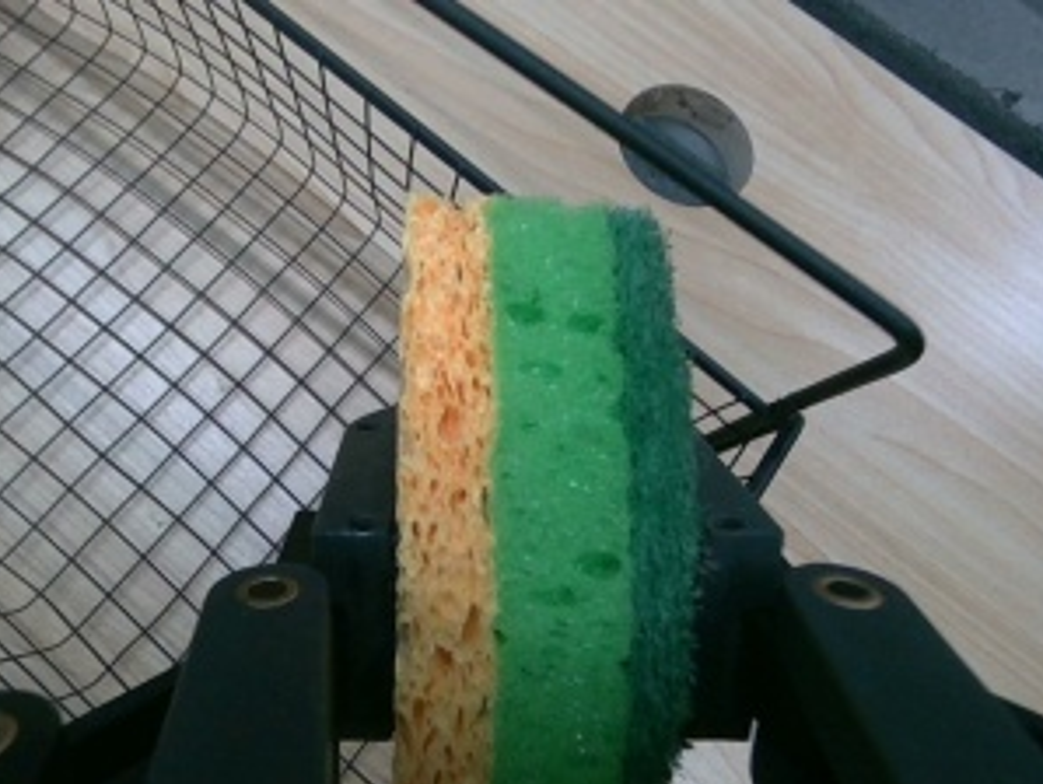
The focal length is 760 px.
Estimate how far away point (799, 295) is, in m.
0.253
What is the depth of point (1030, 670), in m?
0.228
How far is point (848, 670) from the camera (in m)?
0.061
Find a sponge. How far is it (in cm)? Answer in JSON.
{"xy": [547, 467], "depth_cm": 6.8}
